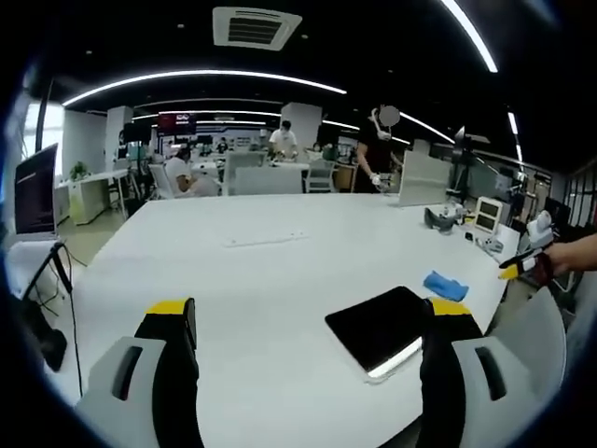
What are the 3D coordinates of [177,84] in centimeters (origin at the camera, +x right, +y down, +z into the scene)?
(-274.1, -296.8, 272.4)

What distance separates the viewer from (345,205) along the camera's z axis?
112.8cm

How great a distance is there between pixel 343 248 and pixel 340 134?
509.2 centimetres

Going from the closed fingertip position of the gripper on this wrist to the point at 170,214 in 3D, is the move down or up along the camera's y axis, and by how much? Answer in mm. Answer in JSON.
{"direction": "up", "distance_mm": 98}

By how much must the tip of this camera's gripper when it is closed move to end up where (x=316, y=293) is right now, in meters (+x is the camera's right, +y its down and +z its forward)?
(0.025, 0.101, 0.290)

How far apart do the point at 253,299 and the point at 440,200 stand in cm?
168.2

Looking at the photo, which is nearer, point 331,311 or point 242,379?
point 242,379

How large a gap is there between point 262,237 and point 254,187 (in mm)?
644

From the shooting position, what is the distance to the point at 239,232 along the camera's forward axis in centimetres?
67.9

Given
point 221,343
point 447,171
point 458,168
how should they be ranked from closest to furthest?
point 221,343 → point 447,171 → point 458,168

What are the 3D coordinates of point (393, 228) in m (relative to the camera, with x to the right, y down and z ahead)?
(0.388, 0.019, 0.828)

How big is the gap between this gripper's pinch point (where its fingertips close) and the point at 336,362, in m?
0.21

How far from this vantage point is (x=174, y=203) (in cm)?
95.3

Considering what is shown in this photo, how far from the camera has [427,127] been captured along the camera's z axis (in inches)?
166.95

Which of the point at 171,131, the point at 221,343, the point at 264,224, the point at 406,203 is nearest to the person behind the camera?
the point at 221,343

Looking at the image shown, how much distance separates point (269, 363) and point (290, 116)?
512.2cm

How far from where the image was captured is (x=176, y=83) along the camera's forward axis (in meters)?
2.67

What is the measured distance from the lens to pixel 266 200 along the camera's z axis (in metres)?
1.12

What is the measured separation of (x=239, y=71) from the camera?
2.38 metres

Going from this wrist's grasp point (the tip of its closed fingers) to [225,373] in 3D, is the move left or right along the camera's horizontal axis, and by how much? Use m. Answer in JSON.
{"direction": "left", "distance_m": 0.117}

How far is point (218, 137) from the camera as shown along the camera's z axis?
4.91 meters

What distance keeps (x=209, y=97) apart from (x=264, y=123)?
6.242 ft

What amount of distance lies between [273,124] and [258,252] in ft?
18.00

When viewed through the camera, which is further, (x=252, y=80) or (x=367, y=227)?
(x=252, y=80)

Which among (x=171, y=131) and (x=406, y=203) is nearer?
(x=406, y=203)

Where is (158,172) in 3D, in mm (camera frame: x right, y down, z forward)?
(-1585, -553, 1621)

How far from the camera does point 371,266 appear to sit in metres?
0.53
